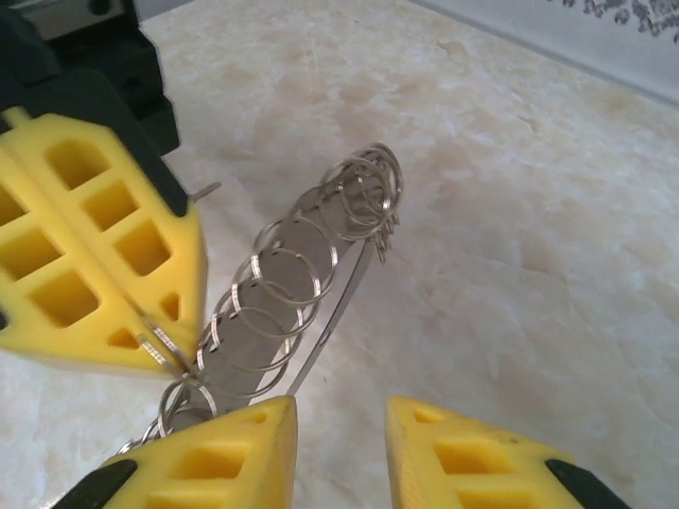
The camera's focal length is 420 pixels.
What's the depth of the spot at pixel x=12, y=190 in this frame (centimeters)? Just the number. 9
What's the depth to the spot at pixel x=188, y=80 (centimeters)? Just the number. 49
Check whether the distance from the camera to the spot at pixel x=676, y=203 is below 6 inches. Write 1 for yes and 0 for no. 0
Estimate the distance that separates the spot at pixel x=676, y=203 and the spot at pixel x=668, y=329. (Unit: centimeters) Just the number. 12
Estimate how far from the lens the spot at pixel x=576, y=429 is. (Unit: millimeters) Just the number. 243
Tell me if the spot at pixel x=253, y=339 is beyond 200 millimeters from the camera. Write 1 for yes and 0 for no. 0
